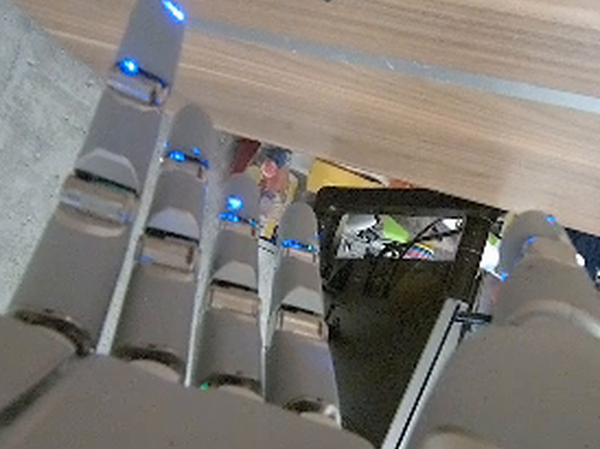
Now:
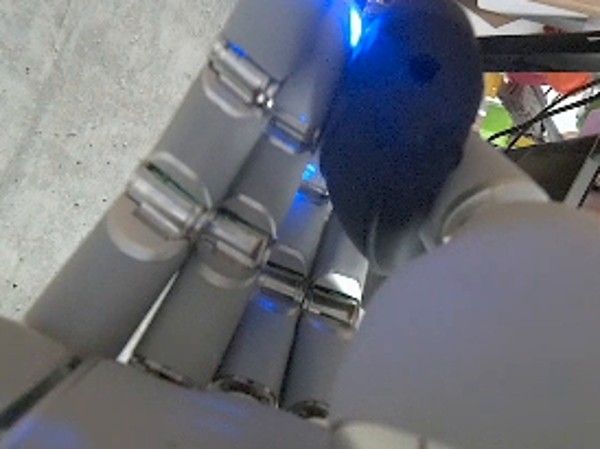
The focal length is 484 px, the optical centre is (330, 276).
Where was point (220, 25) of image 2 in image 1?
hidden
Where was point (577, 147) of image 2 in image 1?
[446, 271]
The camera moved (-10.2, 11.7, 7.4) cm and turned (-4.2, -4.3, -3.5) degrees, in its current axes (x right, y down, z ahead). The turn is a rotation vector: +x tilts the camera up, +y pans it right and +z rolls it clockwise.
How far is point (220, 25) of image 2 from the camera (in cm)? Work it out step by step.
Match in image 1: hidden, so can't triangulate
Depth by eye ≈ 65.2 cm
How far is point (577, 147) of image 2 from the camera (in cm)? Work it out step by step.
Match in image 1: (446, 271)
Lens distortion: small, but non-square pixels can throw off triangulation
Depth by eye ≈ 68.6 cm
